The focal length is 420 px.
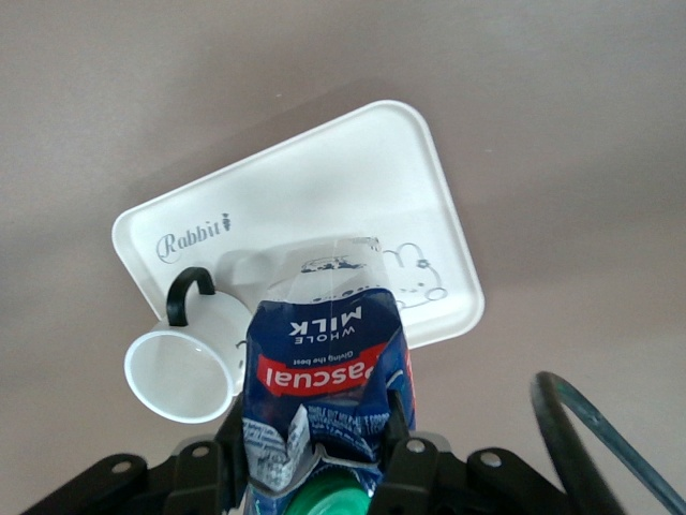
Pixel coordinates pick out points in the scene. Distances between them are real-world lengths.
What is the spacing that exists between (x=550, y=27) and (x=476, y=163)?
10.6 centimetres

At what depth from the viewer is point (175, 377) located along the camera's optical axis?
37.7cm

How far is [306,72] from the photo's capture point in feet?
1.06

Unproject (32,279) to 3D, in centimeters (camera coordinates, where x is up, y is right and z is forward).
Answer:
(-2.1, -32.5, 42.7)

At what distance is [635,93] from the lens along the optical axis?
0.30 m

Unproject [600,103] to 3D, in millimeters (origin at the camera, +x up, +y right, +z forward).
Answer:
(117, 193, 310)

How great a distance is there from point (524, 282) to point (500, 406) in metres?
0.14

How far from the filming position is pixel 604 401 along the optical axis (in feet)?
1.35

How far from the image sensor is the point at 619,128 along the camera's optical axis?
315mm

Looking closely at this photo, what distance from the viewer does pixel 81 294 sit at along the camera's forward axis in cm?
42.8

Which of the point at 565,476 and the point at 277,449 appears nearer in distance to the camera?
the point at 565,476

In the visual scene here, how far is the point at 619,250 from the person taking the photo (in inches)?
13.82

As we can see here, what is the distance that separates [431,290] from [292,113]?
0.643ft

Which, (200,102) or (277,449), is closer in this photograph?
(277,449)

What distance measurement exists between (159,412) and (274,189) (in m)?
0.22

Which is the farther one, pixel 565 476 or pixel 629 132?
pixel 629 132

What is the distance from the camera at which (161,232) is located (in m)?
0.39
